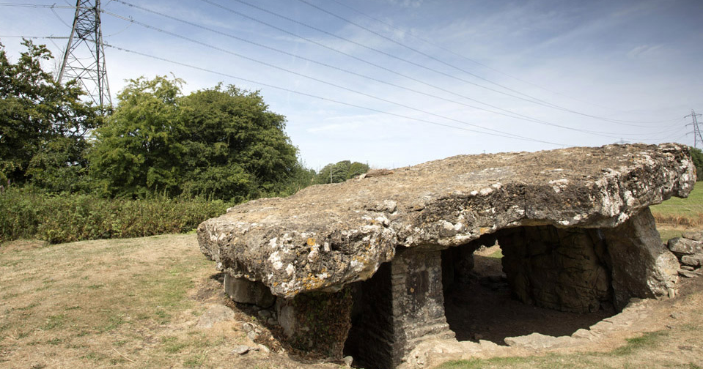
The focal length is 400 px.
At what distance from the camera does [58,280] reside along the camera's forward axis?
22.7ft

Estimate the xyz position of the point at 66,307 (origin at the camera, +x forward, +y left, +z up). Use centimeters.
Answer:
(574, 426, -183)

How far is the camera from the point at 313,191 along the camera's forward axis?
30.1 feet

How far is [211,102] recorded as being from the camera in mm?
22591

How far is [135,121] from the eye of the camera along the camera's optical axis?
17.5 meters

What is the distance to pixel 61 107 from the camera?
18.7 m

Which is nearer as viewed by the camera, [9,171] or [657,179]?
[657,179]

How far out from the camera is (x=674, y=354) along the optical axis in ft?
18.8

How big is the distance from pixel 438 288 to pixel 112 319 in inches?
198

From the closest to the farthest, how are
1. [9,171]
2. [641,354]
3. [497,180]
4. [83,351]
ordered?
1. [83,351]
2. [641,354]
3. [497,180]
4. [9,171]

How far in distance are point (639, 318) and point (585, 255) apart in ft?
6.57

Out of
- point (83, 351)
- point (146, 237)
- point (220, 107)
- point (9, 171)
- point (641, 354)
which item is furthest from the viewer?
point (220, 107)

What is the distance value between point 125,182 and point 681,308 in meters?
19.6

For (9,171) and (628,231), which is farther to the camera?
(9,171)

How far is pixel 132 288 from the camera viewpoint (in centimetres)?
691

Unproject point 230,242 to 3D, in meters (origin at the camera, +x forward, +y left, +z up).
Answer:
(5.77, 1.79, -0.86)

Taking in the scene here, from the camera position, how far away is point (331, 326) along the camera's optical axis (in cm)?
615

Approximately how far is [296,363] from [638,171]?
660 cm

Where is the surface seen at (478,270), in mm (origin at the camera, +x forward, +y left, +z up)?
(13474, -4157, -2831)

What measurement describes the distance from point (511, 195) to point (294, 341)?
4.11 m

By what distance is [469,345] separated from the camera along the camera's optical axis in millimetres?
6331

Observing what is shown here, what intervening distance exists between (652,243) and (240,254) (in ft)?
26.3

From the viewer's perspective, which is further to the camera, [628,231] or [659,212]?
[659,212]
